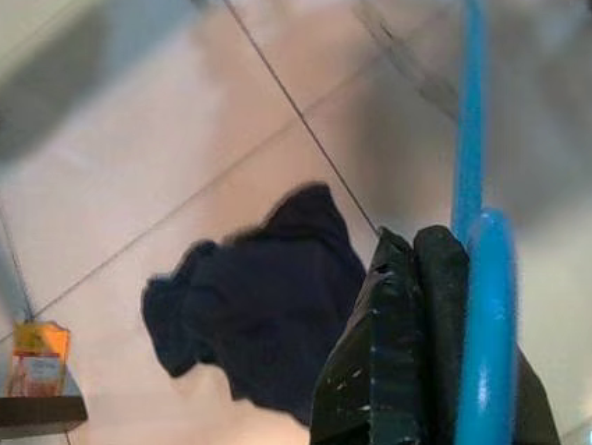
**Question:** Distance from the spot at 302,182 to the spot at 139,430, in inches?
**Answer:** 17.5

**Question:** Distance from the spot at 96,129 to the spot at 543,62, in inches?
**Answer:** 30.1

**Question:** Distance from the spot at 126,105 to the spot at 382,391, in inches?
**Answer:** 40.7

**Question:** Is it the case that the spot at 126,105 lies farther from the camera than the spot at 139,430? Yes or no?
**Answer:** Yes

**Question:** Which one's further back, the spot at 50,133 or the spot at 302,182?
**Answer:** spot at 50,133

